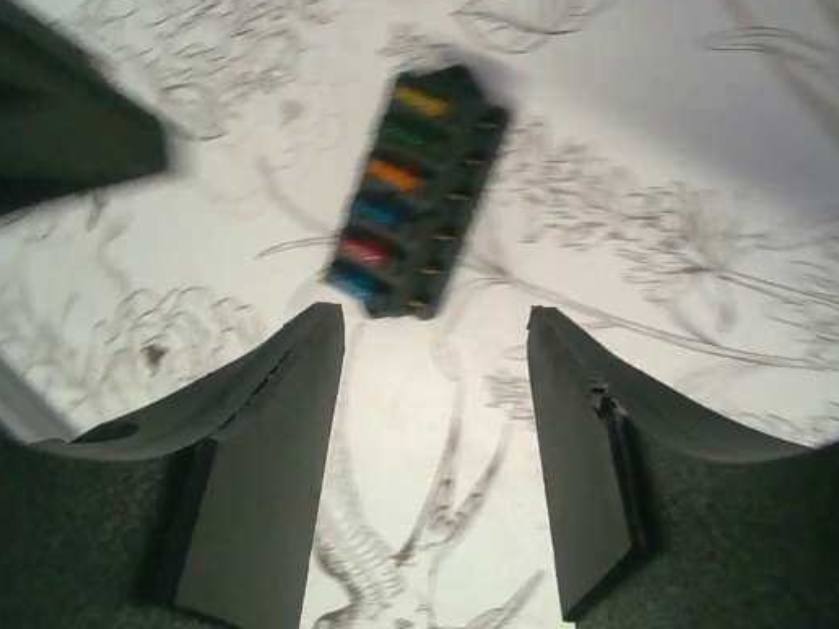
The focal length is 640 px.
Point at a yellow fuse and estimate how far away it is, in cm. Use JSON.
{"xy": [433, 108], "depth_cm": 23.6}
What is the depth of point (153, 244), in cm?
33.7
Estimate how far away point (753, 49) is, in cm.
22.4
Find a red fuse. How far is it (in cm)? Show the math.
Position in the image: (368, 251)
Edges: (341, 241), (390, 258)
Size in pixels = sqrt((390 - 341)**2 + (258 - 241)**2) = 52 px
Actual size ~ 2.1 cm
Depth = focal length * actual size / size in pixels = 640 * 2.1 / 52 = 25.8 cm
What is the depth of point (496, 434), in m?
0.270
